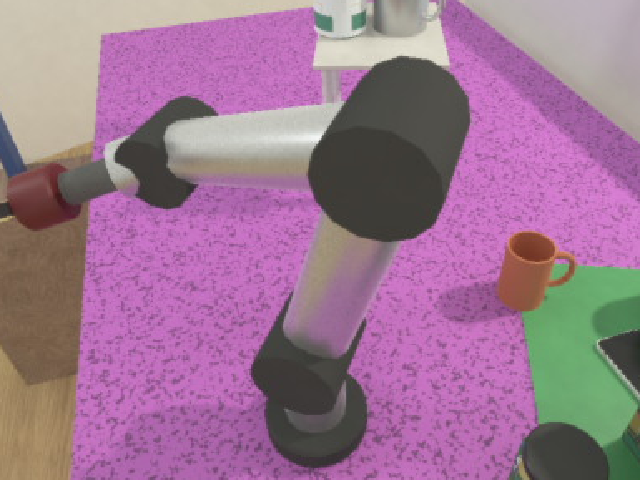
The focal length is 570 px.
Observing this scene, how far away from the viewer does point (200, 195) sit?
107.9 cm

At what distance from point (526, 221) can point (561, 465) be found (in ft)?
1.710

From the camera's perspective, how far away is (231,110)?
1.306m

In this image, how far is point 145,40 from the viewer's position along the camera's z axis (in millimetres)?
1614

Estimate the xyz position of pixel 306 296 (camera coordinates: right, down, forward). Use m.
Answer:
(-0.012, 0.051, 0.520)

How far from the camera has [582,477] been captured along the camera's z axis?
21.01 inches

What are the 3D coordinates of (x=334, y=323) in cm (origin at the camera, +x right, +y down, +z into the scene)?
(1.4, 7.5, 52.5)

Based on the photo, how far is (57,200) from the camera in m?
0.681

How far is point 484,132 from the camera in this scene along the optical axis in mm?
1196

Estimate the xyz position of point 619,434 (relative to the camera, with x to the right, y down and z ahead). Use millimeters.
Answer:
(362, 235, 693)

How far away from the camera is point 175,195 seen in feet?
2.168

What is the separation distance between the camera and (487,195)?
1041 millimetres

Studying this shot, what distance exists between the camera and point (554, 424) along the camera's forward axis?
57.3 cm

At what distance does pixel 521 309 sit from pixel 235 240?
1.559ft
